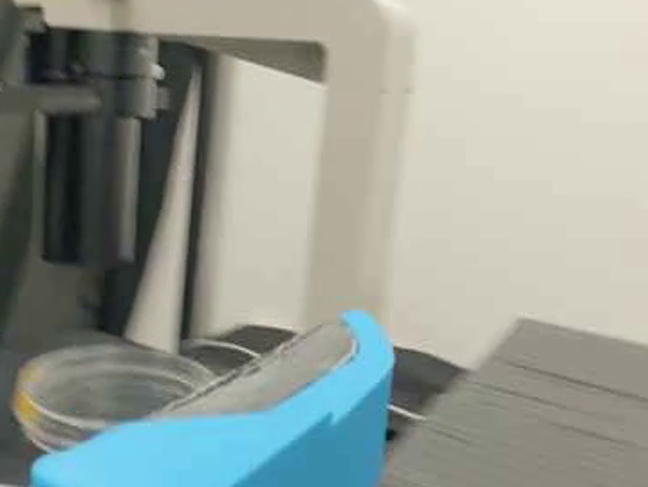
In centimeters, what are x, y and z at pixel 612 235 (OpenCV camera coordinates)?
(35.8, -1.0, 105.7)

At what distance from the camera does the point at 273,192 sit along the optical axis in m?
1.262

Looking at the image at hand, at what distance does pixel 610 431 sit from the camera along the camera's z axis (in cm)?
52.1

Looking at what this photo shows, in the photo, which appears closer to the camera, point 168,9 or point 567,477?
point 168,9

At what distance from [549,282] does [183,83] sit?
24.25 inches

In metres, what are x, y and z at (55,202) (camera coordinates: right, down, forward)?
(-0.114, -0.017, 0.337)

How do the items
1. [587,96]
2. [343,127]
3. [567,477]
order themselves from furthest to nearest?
[587,96], [567,477], [343,127]

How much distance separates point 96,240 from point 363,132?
128 millimetres

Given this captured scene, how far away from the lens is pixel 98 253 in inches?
13.55

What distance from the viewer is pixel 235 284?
1.306 meters

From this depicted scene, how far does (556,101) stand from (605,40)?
89 millimetres

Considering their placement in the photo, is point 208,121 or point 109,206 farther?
point 208,121

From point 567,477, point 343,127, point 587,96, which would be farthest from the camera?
point 587,96

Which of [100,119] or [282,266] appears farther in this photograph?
[282,266]

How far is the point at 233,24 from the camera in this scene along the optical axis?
0.302m

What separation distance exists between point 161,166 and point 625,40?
2.254 ft

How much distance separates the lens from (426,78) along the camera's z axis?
1.118 metres

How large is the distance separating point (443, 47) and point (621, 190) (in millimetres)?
290

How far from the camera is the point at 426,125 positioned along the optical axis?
1129 millimetres

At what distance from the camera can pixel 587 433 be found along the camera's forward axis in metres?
0.514

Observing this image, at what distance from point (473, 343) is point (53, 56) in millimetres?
915

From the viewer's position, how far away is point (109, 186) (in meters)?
0.337

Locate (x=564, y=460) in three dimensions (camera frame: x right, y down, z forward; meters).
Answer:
(0.132, 0.121, 0.469)
